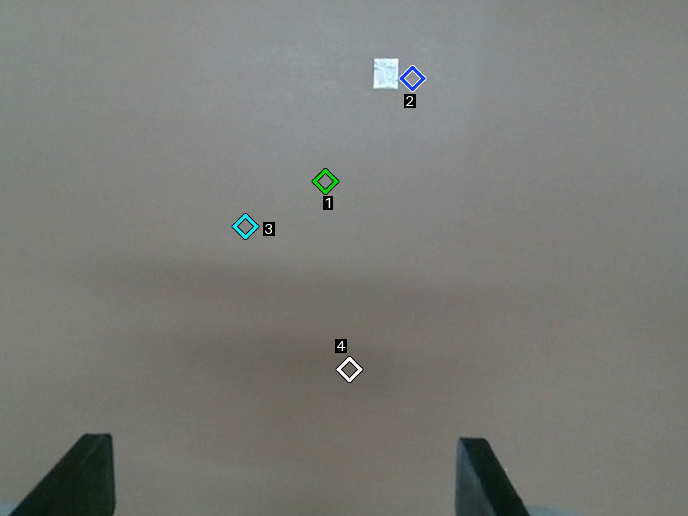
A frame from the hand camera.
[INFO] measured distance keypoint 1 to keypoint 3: 9.3 centimetres.
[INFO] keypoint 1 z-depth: 58.5 centimetres.
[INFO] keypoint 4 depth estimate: 62.1 centimetres.
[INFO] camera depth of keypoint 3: 59.0 centimetres.
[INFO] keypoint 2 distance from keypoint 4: 30.4 centimetres.
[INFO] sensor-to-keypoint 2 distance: 56.9 centimetres.
